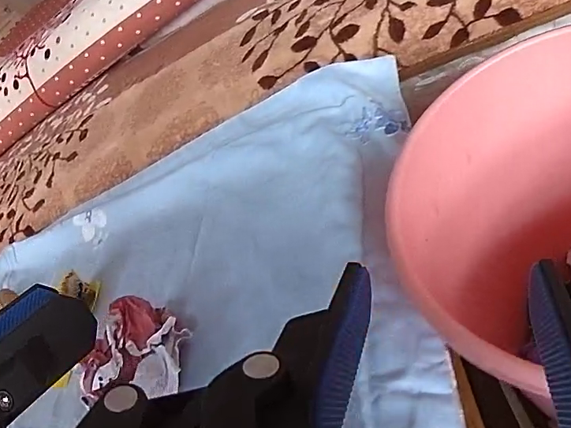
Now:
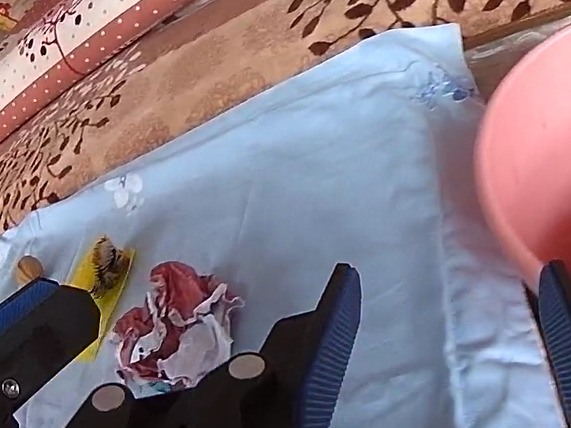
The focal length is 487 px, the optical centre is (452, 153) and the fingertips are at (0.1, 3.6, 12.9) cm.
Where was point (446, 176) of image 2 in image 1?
[371, 211]
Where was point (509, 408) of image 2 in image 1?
out of view
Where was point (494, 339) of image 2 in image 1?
[405, 371]
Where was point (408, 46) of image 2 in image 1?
[346, 81]
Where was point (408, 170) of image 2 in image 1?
[338, 206]
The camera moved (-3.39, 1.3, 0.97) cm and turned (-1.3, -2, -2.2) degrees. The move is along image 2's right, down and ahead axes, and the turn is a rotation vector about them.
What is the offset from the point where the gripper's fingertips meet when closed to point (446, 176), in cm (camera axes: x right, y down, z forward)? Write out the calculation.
In image 1: (371, 211)
Lens distortion: small
With the camera's turn undone = (371, 211) rotated by (1.3, 2, 2.2) degrees = (387, 197)
Shift in x = 387 - 446 = -59 px
Pixels from centre = 387 - 452 = -65 px
Depth = (focal length · move right - pixels from centre · move ahead) / shift = (487 · (-3.39) - (-65) · 0.97) / (-59) = (-1650.93 - (-63.05)) / (-59) = -1587.88 / (-59) = 26.9 cm
Right of the camera = (x - centre x) · depth / focal length = (446 - 452) · 26.9 / 487 = -0.3 cm
Down from the camera = (y - centre y) · depth / focal length = (176 - 153) · 26.9 / 487 = 1.3 cm
Offset = (right, down, depth) - fingertips = (-0.3, 1.3, 26.9) - (0.1, 3.6, 12.9) = (-0.4, -2.3, 14.0) cm
Would closing now pinch that exact spot? no
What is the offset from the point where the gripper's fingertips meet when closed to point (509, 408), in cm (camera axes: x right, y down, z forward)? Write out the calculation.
In image 1: out of view, so can't triangulate
Estimated depth ≈ 16.2 cm
Right of the camera ≈ 2.1 cm
Down from the camera ≈ 9.5 cm
Offset = (right, down, depth) - fingertips = (2.1, 9.5, 16.2) - (0.1, 3.6, 12.9) = (2.0, 5.9, 3.3) cm
Would closing now pinch that exact spot? no
